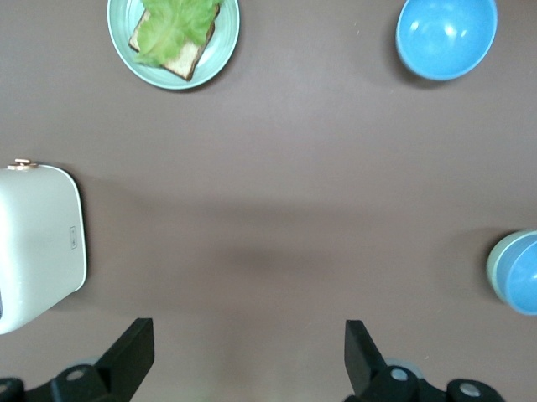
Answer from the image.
is the white toaster on the gripper's right side
True or false?
Answer:
False
how far is the white toaster off the gripper line vertically in the hand cam
Answer in mm. No need to be exact. Leave out the unit. Use signs: + is up.
Answer:
5
Report the distance the white toaster lies ahead of the fingertips along the gripper's heading. Answer in mm. No need to be exact. Leave out the unit.
Answer:
303
